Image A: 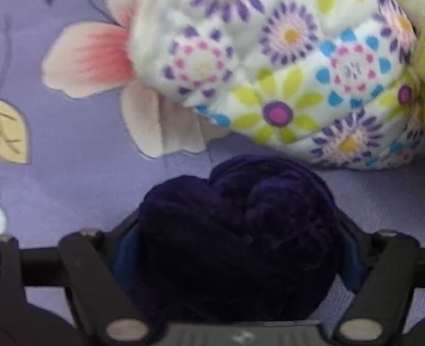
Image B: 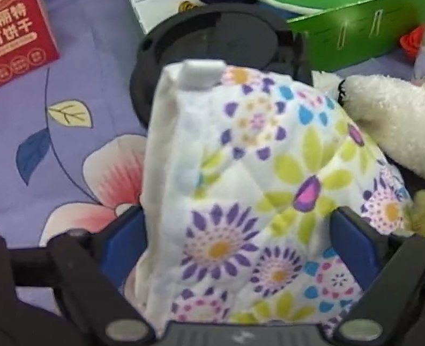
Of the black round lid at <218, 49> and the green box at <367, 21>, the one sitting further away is the green box.
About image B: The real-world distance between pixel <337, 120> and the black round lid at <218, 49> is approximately 60 mm.
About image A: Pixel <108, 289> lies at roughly 77 mm from the camera.
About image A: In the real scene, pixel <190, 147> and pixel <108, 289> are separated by 129 mm, point to point.
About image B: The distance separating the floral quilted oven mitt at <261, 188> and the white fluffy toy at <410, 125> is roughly 127 mm.
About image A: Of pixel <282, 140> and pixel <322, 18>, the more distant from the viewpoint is pixel <282, 140>.
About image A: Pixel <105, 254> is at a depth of 106 mm.
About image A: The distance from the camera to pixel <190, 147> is 201 mm.
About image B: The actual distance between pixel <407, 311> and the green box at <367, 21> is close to 281 mm.
